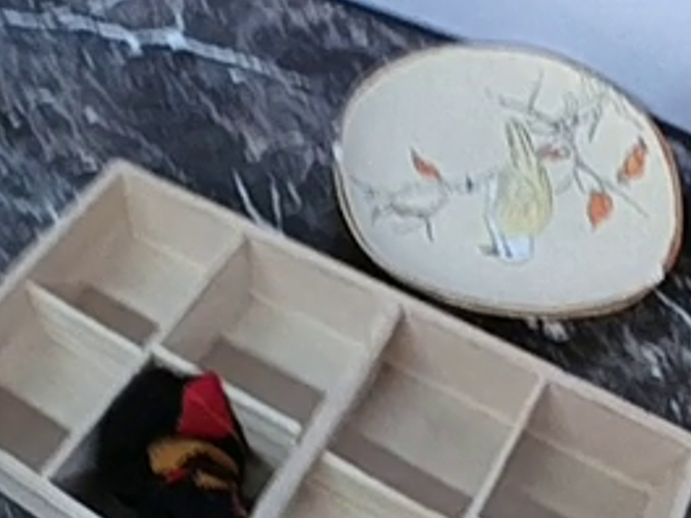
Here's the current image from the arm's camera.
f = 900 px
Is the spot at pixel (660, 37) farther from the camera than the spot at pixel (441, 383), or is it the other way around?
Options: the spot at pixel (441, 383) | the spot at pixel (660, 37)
the spot at pixel (660, 37)
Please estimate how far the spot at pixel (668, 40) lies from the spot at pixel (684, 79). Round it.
1 inch
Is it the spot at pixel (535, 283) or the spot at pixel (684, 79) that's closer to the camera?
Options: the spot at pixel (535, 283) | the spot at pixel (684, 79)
the spot at pixel (535, 283)
